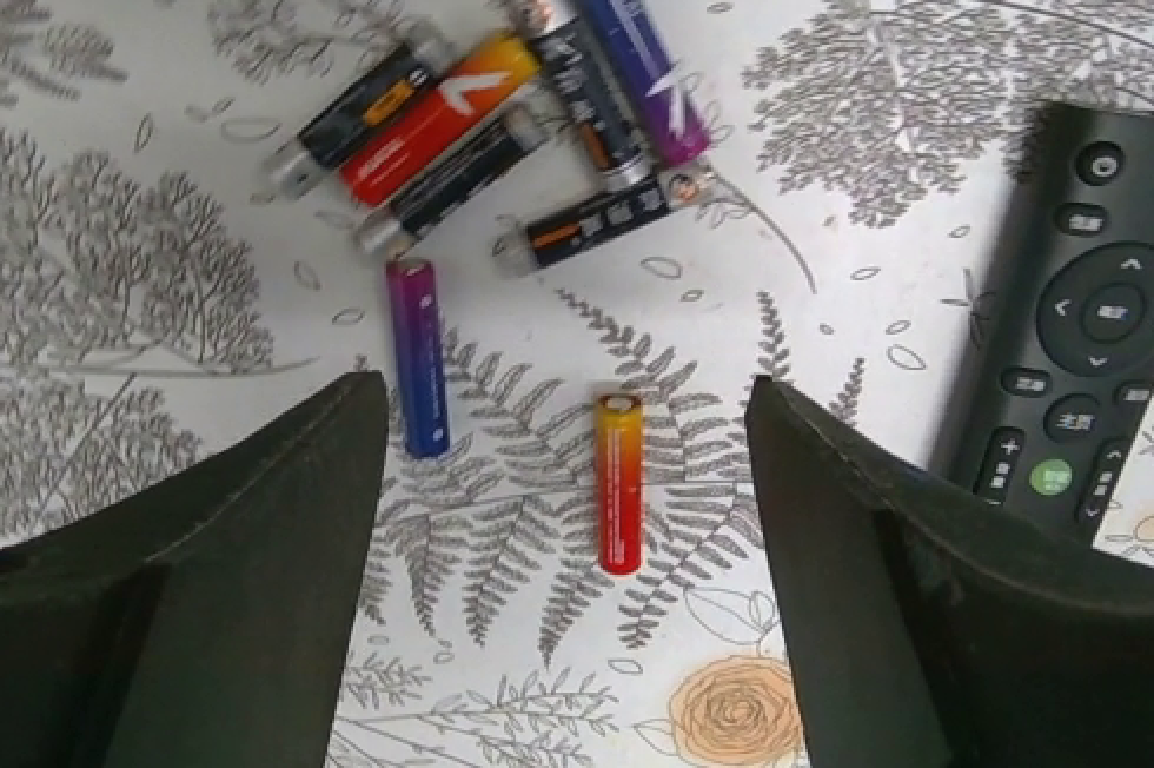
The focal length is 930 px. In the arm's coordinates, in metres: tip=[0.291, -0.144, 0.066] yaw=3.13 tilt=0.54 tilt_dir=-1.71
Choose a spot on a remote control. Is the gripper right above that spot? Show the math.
Remote control: at (1119, 201)
Spot straight below the gripper: (553, 292)
Offset right in the picture ≈ 0.109 m
Offset up in the picture ≈ 0.023 m
Picture right, in the arm's axes = (cos(yaw), sin(yaw)) = (cos(3.13), sin(3.13)) = (-1.000, 0.012)
Picture up, in the arm's axes = (-sin(yaw), cos(yaw)) = (-0.012, -1.000)
Move = offset right * picture right + offset up * picture up = 0.109 * (-1.000, 0.012) + 0.023 * (-0.012, -1.000) = (-0.109, -0.022) m
New position = tip + move = (0.291, -0.144) + (-0.109, -0.022) = (0.182, -0.166) m
Length of the move = sqrt((-0.109)^2 + (-0.022)^2) = 0.111 m
Lined up (within 0.02 m)? 0.111 >= 0.02, so no
